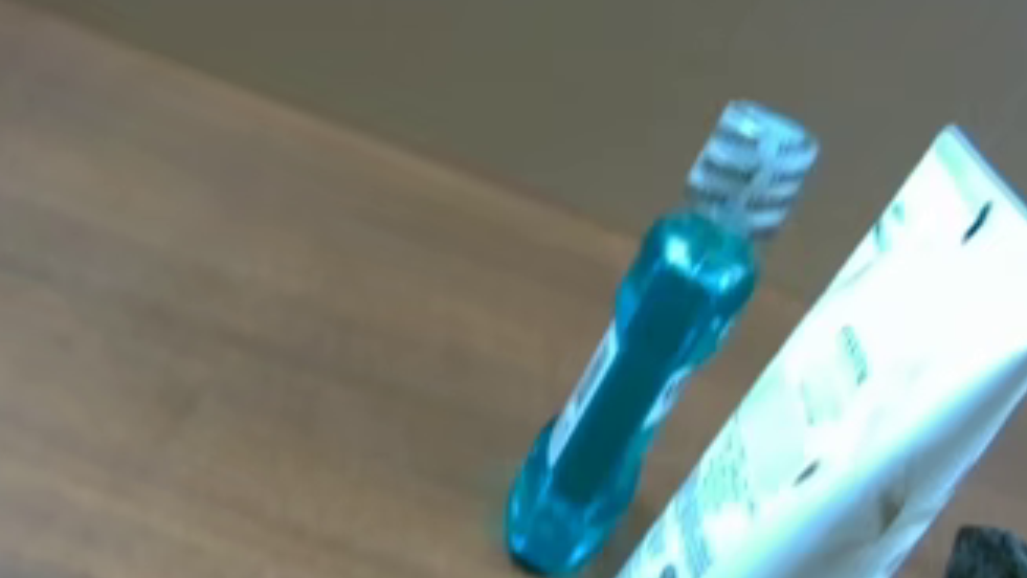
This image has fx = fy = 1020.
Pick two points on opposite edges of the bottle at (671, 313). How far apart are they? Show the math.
True size ~ 17.8 cm
Opposite edges: (533, 571), (777, 117)
Size in pixels = sqrt((777 - 533)**2 + (571 - 117)**2) = 515 px
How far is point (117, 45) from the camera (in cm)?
62.8
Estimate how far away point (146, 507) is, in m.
0.328
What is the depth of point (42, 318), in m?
0.387
